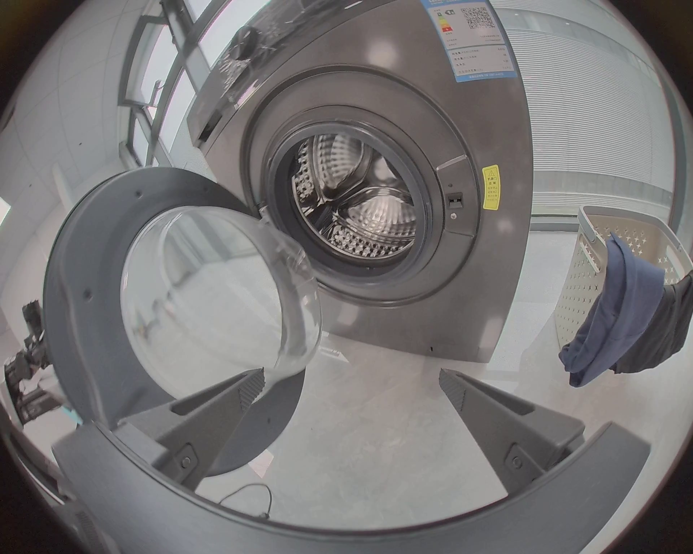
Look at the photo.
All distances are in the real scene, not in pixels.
The segment joining the point at [355, 298] and the point at [409, 142] has a length of 350 mm.
Of the point at [469, 254] and the point at [380, 296], the more remote from the camera is the point at [380, 296].
Relative to the camera, the point at [437, 348] sits at a depth of 453 mm.
As for the point at [346, 398] and the point at [409, 142], the farther away is the point at [346, 398].
distance from the point at [287, 216] to the point at [380, 296] is roughly 274 mm
